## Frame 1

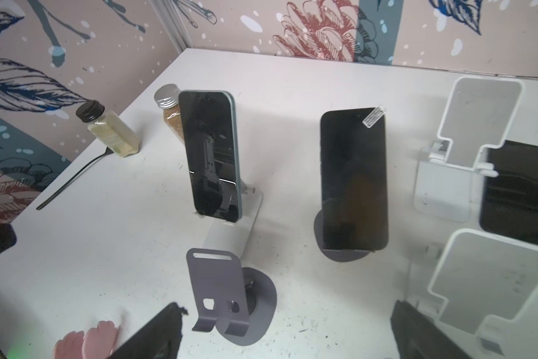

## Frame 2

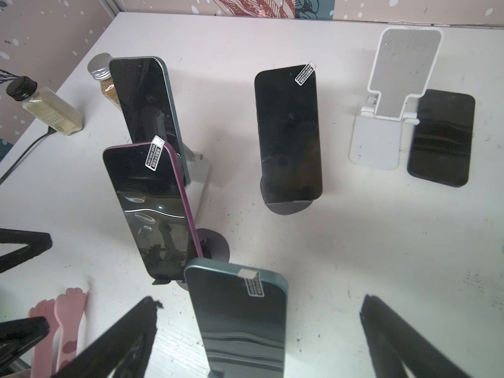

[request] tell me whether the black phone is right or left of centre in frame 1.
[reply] Right
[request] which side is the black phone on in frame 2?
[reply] Right
